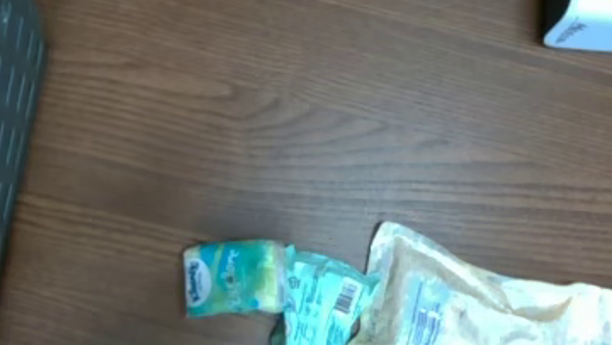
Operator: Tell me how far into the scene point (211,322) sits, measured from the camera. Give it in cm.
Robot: 43.7 cm.
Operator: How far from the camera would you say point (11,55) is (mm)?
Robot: 360 mm.
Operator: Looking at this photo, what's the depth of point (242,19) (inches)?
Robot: 18.2 in.
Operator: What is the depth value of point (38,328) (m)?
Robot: 0.425 m.
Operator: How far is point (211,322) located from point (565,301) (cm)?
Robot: 28.7 cm.
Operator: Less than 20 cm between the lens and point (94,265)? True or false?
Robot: False.
